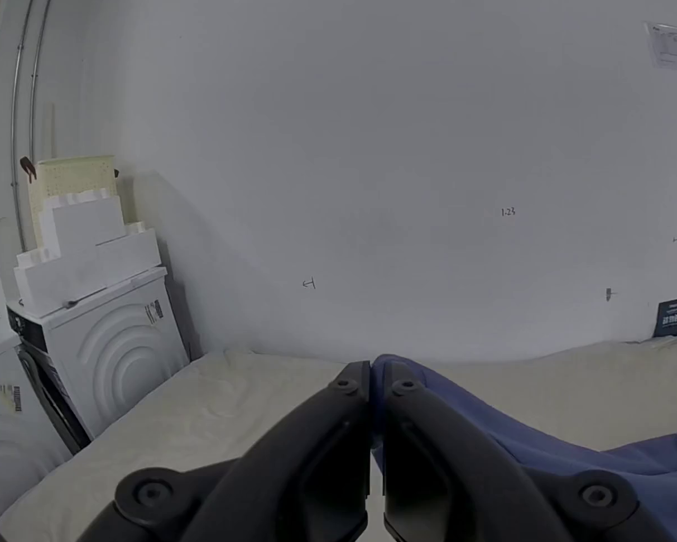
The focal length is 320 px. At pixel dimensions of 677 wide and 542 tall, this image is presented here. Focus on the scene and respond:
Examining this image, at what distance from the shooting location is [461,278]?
2.939ft

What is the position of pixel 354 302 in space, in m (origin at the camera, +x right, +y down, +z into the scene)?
(0.052, 0.104, 1.043)

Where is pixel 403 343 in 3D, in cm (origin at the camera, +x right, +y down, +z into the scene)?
(21.1, 24.6, 102.8)

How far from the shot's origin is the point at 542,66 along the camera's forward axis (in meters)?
0.620

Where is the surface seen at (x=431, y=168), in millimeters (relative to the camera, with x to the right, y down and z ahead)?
(261, -286, 829)

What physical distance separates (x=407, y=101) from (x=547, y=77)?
418 millimetres

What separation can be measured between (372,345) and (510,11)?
3.792ft

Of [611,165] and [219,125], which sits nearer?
[611,165]

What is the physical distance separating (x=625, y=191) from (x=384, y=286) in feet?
2.671

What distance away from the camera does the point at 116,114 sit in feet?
4.000

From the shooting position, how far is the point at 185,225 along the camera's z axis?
1.215 m

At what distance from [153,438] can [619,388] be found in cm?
124.9

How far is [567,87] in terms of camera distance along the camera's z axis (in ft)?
2.010

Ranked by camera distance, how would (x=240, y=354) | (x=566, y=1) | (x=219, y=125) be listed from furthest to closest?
(x=240, y=354), (x=219, y=125), (x=566, y=1)

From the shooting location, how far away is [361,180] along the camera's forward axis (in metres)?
0.909

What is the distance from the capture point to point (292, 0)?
79.0 cm

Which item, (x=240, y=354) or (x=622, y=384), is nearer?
(x=622, y=384)

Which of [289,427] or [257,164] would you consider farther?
[257,164]

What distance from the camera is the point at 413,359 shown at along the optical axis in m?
1.033

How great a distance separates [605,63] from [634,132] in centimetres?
22.5

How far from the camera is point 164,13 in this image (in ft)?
3.163

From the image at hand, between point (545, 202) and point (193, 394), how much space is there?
120.7 centimetres

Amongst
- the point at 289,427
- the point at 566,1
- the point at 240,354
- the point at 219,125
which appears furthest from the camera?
the point at 240,354
